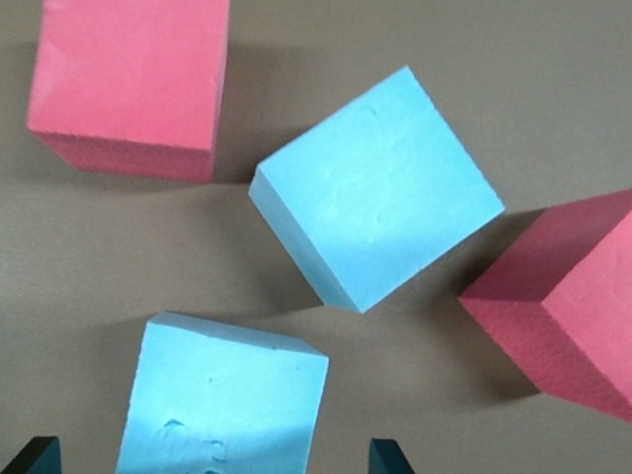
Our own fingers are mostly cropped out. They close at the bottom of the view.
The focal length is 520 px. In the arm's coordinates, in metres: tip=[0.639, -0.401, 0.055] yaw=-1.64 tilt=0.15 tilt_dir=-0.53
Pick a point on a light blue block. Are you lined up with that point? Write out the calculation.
Light blue block: at (219, 422)
Going straight down, the gripper lands at: (214, 468)
Offset right in the image ≈ 0.002 m
Offset up in the image ≈ 0.016 m
Image right, in the arm's axes = (cos(yaw), sin(yaw)) = (cos(-1.64), sin(-1.64)) = (-0.069, -0.998)
Image up, in the arm's axes = (-sin(yaw), cos(yaw)) = (0.998, -0.069)
Move = offset right · image right + offset up · image up = 0.002 · (-0.069, -0.998) + 0.016 · (0.998, -0.069) = (0.016, -0.003) m
Goal = tip + move = (0.639, -0.401) + (0.016, -0.003) = (0.655, -0.404) m
Length of the move = √(0.016² + (-0.003)²) = 0.016 m
Lined up (within 0.02 m)? 0.016 < 0.02, so yes
